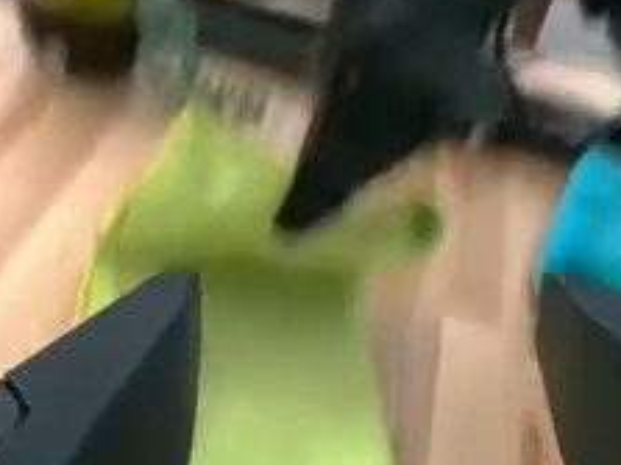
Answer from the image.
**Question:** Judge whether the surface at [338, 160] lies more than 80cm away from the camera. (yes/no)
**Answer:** No.

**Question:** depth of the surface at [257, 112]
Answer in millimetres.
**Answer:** 615

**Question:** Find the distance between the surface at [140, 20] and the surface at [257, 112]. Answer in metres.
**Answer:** 0.101

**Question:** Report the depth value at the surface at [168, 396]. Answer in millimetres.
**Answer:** 89

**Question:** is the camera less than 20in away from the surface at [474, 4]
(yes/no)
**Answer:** Yes.

